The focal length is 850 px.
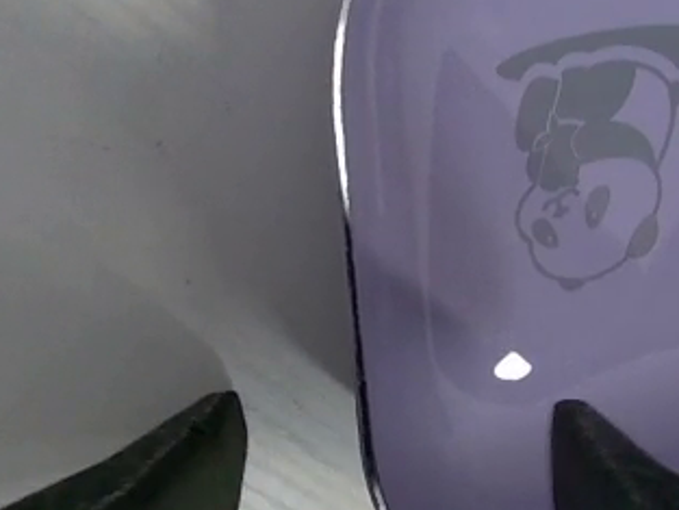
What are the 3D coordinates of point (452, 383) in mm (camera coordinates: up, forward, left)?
(-25, 163, -22)

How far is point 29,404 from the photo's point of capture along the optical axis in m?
0.140

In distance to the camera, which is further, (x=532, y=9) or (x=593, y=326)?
(x=593, y=326)

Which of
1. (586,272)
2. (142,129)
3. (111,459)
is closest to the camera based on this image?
(111,459)

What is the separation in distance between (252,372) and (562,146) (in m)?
0.071

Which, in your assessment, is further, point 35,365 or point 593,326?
point 593,326

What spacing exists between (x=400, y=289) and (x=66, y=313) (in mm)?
56

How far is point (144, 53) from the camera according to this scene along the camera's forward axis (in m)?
0.131

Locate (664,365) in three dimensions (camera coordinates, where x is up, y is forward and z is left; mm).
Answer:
(-24, 181, -72)

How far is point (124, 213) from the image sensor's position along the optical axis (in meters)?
0.137

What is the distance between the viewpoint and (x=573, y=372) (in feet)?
0.573

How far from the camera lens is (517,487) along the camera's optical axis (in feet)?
0.548

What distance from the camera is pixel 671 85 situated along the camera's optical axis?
164mm

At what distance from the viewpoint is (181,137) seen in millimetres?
136

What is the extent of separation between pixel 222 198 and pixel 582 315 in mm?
78

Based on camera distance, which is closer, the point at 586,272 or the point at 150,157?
the point at 150,157

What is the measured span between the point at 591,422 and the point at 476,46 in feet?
0.219

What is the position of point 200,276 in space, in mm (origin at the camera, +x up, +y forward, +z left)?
(-4, 144, 23)

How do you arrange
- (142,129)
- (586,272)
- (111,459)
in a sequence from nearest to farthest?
1. (111,459)
2. (142,129)
3. (586,272)

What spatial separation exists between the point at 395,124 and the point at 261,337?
43 millimetres

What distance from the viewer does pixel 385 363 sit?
15.1 centimetres

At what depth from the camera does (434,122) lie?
148 millimetres
